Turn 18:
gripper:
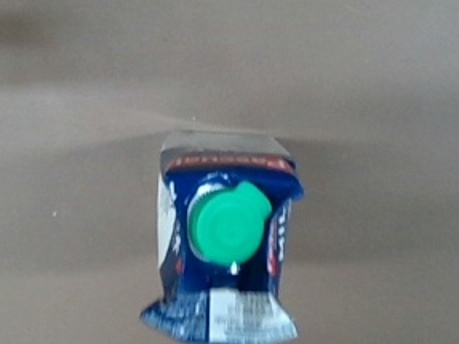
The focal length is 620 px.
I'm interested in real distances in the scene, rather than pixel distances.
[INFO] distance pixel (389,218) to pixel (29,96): 27.7 centimeters
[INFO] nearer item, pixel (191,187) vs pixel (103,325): pixel (191,187)
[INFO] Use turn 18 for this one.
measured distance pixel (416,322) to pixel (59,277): 27.2 centimeters
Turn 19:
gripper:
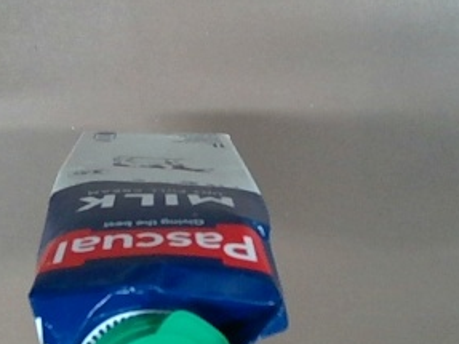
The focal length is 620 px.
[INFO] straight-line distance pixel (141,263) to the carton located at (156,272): 0.5 centimeters
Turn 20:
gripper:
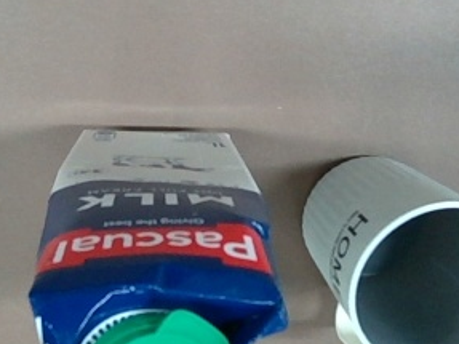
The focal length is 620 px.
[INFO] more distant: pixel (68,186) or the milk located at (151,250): pixel (68,186)
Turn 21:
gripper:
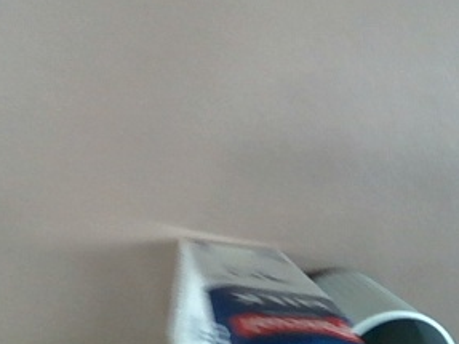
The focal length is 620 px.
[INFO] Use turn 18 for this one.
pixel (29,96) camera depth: 43.6 centimeters
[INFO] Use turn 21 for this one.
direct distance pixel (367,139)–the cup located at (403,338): 14.0 centimeters
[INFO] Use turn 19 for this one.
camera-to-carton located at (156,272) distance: 14.1 centimeters
